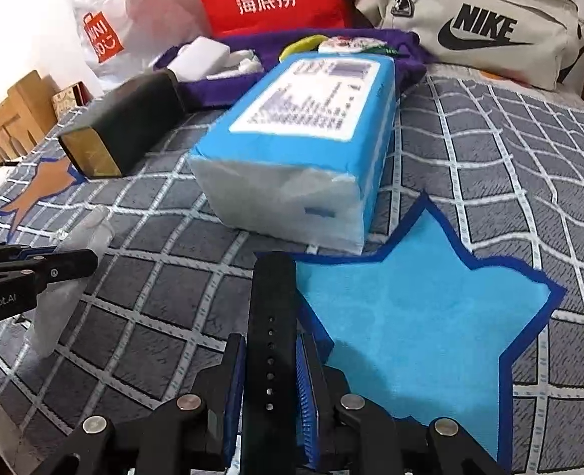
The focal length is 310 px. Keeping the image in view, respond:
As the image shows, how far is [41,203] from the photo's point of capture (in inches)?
10.52

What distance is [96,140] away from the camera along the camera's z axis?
223 millimetres

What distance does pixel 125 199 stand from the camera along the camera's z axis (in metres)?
0.229

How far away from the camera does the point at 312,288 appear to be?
14.7 centimetres

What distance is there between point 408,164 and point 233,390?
181mm

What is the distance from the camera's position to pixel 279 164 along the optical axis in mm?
131

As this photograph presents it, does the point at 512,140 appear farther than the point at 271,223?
Yes

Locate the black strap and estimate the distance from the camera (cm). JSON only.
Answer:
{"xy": [272, 324], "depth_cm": 12.1}

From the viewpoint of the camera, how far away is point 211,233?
18.5cm

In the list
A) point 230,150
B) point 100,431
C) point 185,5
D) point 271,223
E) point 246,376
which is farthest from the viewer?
point 185,5

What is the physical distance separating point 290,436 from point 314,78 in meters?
0.195

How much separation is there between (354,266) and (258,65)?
30.6cm

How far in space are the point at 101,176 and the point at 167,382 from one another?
23.6 centimetres

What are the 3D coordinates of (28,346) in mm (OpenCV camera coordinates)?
(-182, 71, 146)

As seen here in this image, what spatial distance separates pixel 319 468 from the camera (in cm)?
6.0

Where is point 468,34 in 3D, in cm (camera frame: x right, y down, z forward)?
(23.8, -27.4, 29.5)

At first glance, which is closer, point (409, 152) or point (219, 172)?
point (219, 172)

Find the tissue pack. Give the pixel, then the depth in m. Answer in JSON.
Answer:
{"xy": [305, 143], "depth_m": 0.135}

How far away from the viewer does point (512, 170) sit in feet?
0.555
